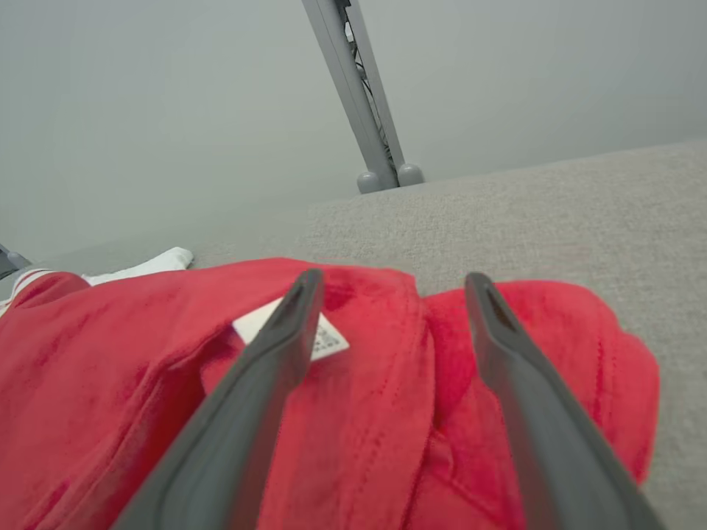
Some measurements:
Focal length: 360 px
how far behind the spot at pixel x=674, y=453, depth-wise, is the spot at pixel x=504, y=40?
a. 0.48 metres b. 0.32 metres c. 0.72 metres
b
Which is closer: the spot at pixel x=73, y=264, the spot at pixel x=15, y=90?
a. the spot at pixel x=15, y=90 b. the spot at pixel x=73, y=264
b
For this image, determine the depth of the spot at pixel x=582, y=91.
a. 0.43 metres b. 0.77 metres
a
What distance separates the spot at pixel x=202, y=425 from the camera?
a. 0.07 metres b. 0.03 metres
a
Camera-to-spot at pixel x=26, y=408 range?
a. 0.40 metres b. 0.10 metres c. 0.20 metres d. 0.05 metres
c
Kindly provide the distance between the spot at pixel x=15, y=90 and the spot at pixel x=26, y=408.
a. 1.08 metres b. 0.69 metres
b
